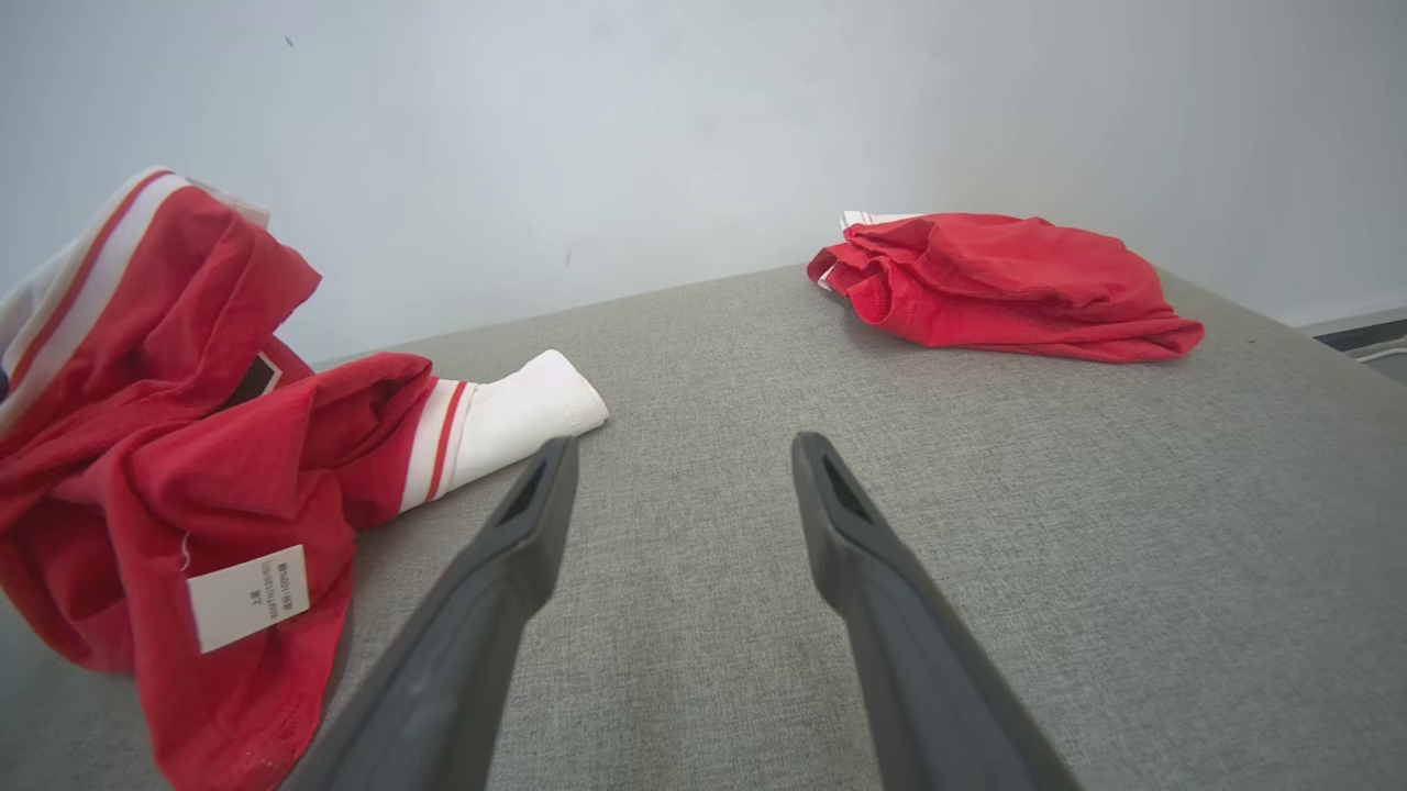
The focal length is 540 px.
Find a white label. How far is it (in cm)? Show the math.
Position in the image: (251, 594)
Endpoints: (240, 563), (261, 628)
Apparent span = sqrt((261 - 240)^2 + (628 - 563)^2) = 68 px
Real span: about 2.2 cm
Distance from the camera = focal length * real span / apparent span = 540 * 2.2 / 68 = 17.5 cm
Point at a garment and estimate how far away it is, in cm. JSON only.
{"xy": [979, 281], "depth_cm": 25.7}
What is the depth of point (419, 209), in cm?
52.4
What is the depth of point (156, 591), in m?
0.143
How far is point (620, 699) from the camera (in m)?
0.163
